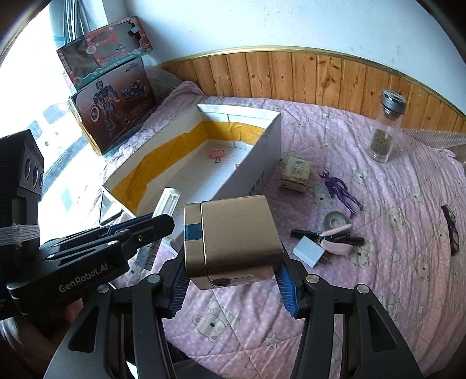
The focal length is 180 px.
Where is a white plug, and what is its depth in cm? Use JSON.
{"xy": [309, 251], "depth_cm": 24.1}
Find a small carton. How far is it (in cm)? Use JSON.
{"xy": [296, 173], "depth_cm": 33.2}
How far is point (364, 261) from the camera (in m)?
0.223
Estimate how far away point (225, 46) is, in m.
0.536
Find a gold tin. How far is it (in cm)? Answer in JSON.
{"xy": [236, 233], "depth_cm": 9.2}
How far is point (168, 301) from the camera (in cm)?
6.6
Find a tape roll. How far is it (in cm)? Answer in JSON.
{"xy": [335, 219], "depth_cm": 27.9}
